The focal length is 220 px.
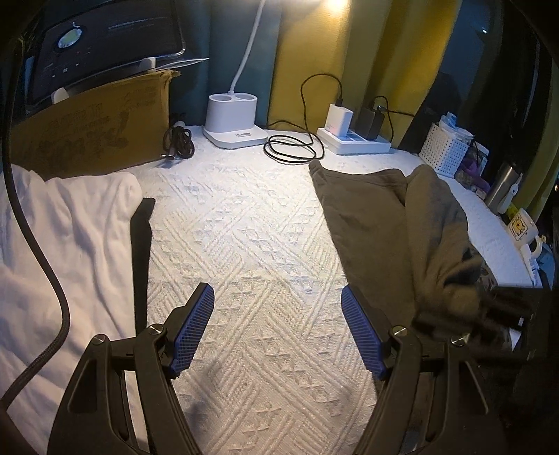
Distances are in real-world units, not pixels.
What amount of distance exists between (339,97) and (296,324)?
1.287 feet

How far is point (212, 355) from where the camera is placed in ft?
0.410

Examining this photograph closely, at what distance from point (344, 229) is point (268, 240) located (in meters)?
0.086

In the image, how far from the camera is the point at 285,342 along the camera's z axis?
0.464ft

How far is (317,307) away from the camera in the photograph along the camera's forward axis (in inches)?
6.52

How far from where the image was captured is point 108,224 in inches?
5.53

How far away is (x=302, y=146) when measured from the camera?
14.44 inches

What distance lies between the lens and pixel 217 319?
14.4 centimetres

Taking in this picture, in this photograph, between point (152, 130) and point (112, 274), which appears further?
point (152, 130)

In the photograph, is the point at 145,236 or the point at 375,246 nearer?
the point at 145,236

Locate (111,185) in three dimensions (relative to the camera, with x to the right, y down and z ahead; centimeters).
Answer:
(-16.6, -4.6, 16.1)

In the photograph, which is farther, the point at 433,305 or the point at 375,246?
the point at 375,246

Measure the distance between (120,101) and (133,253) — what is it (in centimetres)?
19.0

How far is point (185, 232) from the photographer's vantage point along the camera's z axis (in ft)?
0.626

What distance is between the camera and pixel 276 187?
264 millimetres

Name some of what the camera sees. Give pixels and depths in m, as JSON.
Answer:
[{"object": "white counter", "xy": [252, 228], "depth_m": 0.211}]

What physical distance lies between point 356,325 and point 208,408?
11.0 centimetres

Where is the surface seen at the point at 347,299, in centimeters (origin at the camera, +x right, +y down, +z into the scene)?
(3.2, 3.2, 9.4)
